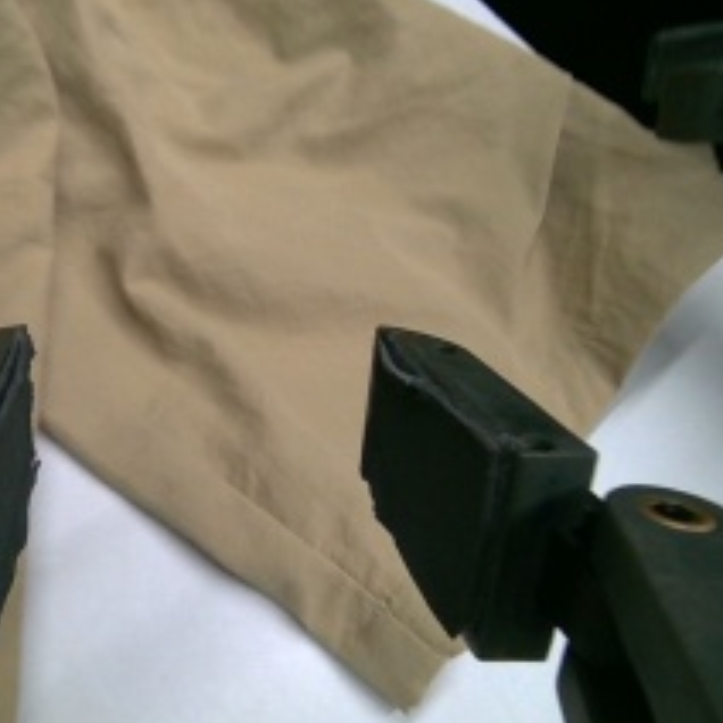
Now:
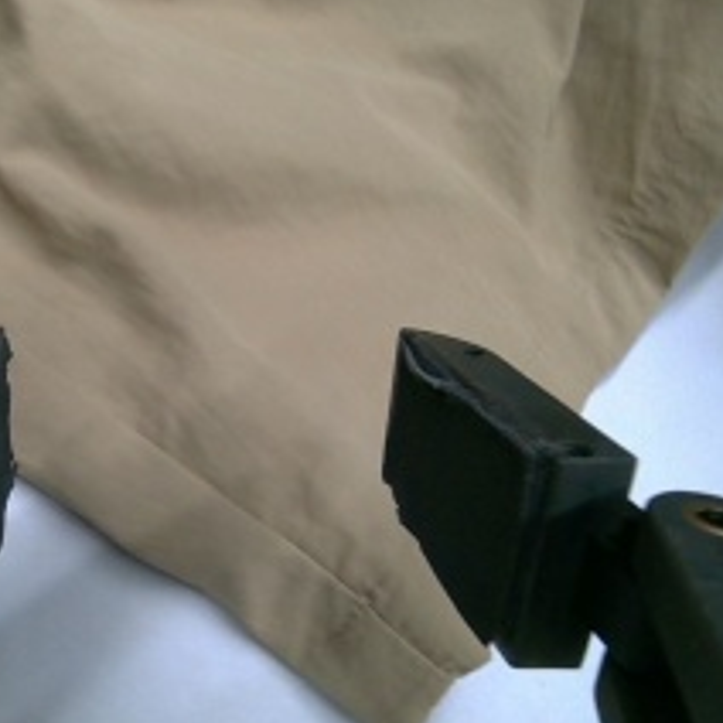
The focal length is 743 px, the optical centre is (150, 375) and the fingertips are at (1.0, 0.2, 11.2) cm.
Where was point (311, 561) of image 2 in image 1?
[347, 576]
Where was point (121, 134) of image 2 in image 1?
[213, 271]
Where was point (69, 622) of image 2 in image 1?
[183, 628]
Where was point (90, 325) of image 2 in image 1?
[194, 408]
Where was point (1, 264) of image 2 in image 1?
[130, 363]
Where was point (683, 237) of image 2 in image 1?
[628, 349]
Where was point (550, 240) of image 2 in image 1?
[527, 347]
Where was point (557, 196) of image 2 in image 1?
[533, 313]
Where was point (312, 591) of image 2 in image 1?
[347, 597]
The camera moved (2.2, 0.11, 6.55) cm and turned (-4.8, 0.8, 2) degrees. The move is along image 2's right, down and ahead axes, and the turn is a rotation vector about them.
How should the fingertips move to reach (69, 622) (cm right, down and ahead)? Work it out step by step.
Match in image 1: (183, 628)
Lens distortion: small
Without the rotation = (183, 628) rotated by (4.8, -0.8, -2) degrees = (179, 559)
Parallax in x = 179 − 69 = 110 px
Pixels from centre = 179 − 150 = 29 px
Depth = (focal length × move right − pixels from centre × move ahead) / parallax = (743 × 2.2 − 29 × 6.55) / 110 = (1634.6 − 189.95) / 110 = 1444.65 / 110 = 13.1 cm
Right of the camera = (x − centre x) × depth / focal length = (69 − 150) × 13.1 / 743 = -1.4 cm
Down from the camera = (y − centre y) × depth / focal length = (622 − 375) × 13.1 / 743 = 4.4 cm
Offset = (right, down, depth) − fingertips = (-1.4, 4.4, 13.1) − (1.0, 0.2, 11.2) = (-2.4, 4.2, 1.9) cm
Between the fingers? no
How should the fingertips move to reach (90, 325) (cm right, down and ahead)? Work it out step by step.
Match in image 1: (194, 408)
Lens distortion: small
Without the rotation = (194, 408) rotated by (4.8, -0.8, -2) degrees = (184, 344)
Parallax in x = 184 − 90 = 94 px
Pixels from centre = 184 − 150 = 34 px
Depth = (focal length × move right − pixels from centre × move ahead) / parallax = (743 × 2.2 − 34 × 6.55) / 94 = (1634.6 − 222.7) / 94 = 1411.9 / 94 = 15.0 cm
Right of the camera = (x − centre x) × depth / focal length = (90 − 150) × 15.0 / 743 = -1.2 cm
Down from the camera = (y − centre y) × depth / focal length = (325 − 375) × 15.0 / 743 = -1.0 cm
Offset = (right, down, depth) − fingertips = (-1.2, -1.0, 15.0) − (1.0, 0.2, 11.2) = (-2.2, -1.2, 3.8) cm
Between the fingers? no
